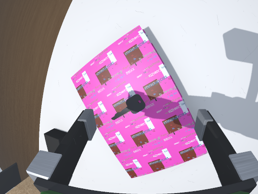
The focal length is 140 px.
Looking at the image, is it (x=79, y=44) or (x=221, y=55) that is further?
(x=79, y=44)

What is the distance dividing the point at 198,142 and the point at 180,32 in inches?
5.95

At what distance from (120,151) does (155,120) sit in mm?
78

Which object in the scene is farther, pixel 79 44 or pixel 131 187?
pixel 131 187

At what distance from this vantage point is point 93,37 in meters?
0.216

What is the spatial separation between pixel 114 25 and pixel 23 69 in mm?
1644

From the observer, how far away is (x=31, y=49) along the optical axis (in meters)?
1.216

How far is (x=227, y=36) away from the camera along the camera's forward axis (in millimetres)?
150

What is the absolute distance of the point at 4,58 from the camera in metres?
1.496

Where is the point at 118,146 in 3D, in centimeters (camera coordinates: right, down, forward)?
(-1.7, 7.6, 21.3)

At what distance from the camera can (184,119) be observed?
17.2 cm

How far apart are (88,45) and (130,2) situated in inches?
3.75

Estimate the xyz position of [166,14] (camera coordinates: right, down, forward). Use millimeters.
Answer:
(50, -115, 173)

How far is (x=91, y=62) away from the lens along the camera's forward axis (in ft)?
0.661

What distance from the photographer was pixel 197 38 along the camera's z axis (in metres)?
0.166

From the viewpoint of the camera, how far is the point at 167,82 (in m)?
0.171

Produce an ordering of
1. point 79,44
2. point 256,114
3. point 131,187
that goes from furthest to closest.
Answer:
1. point 131,187
2. point 79,44
3. point 256,114
